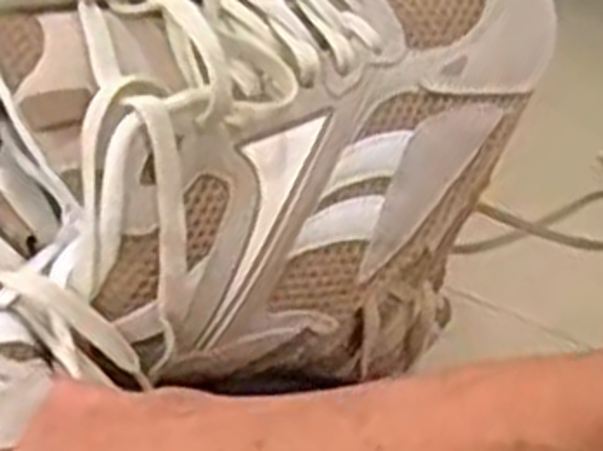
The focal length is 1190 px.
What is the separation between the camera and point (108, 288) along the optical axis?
1.180 feet

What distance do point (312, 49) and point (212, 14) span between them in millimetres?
34

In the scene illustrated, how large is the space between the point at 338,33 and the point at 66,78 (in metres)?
0.093

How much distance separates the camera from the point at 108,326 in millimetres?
363

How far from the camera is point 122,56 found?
38.5 cm

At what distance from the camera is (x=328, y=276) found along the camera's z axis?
0.398m

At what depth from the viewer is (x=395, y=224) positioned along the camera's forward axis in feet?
1.336

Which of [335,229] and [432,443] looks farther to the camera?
[335,229]

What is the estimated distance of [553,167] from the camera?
1.065 metres

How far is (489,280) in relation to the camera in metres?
0.996

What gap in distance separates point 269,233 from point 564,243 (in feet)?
2.270

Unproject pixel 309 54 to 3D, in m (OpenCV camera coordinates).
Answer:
(0.003, -0.056, 0.394)

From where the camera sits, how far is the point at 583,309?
952 millimetres

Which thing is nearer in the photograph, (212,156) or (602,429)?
(602,429)

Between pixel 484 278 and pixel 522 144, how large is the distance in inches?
5.54

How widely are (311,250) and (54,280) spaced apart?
0.083m

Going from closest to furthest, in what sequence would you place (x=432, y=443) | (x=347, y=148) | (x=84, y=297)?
(x=432, y=443) < (x=84, y=297) < (x=347, y=148)

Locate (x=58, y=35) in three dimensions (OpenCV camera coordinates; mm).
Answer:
(-76, -59, 383)

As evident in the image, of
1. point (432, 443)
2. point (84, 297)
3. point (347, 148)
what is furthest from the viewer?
point (347, 148)

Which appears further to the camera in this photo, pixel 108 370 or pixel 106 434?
pixel 108 370

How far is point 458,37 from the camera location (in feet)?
1.393

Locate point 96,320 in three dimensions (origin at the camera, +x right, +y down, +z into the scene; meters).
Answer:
(-0.061, 0.028, 0.360)

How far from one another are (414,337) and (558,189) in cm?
62.3
